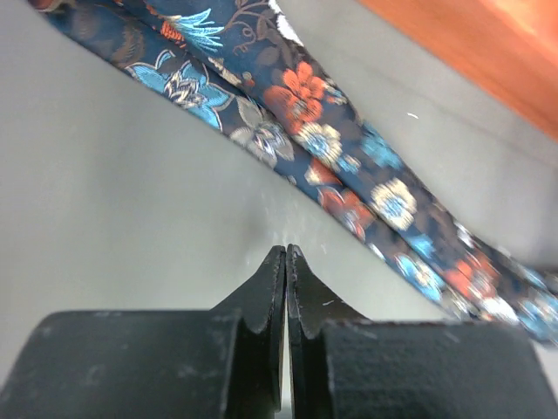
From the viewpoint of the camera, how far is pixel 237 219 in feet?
0.53

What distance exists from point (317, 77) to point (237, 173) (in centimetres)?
5.5

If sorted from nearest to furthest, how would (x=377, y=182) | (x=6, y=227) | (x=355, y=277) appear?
1. (x=6, y=227)
2. (x=377, y=182)
3. (x=355, y=277)

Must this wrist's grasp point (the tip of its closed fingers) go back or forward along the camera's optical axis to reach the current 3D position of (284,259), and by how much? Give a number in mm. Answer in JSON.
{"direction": "back", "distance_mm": 24}

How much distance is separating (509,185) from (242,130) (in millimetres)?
177

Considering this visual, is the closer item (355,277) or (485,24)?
(485,24)

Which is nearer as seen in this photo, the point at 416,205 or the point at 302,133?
the point at 302,133

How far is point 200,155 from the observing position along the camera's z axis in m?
0.15

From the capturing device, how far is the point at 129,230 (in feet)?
0.47

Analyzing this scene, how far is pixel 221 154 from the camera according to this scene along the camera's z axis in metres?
0.15

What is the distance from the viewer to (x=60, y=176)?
132 millimetres

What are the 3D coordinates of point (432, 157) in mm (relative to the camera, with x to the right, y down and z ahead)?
(84, -30, 192)

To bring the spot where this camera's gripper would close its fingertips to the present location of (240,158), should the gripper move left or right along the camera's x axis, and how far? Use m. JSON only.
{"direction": "left", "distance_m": 0.021}

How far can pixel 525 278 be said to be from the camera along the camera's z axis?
0.734 ft

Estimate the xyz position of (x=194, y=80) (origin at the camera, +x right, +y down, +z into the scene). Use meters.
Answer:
(-0.037, -0.054, 0.141)

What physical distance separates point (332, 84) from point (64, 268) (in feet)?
0.46

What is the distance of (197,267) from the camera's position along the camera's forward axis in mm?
158

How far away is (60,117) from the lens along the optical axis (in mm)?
128

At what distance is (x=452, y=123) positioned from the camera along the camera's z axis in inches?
7.55

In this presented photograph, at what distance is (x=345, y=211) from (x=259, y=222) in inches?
1.73

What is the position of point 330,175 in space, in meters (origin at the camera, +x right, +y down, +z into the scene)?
(0.022, -0.017, 0.164)

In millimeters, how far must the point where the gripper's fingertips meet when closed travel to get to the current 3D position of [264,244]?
21

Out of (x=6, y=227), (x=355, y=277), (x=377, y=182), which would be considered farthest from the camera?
(x=355, y=277)

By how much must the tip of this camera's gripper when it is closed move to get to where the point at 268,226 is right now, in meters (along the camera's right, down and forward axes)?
(-0.008, -0.011, 0.017)

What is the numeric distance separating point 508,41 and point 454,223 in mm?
94

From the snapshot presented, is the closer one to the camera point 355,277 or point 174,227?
point 174,227
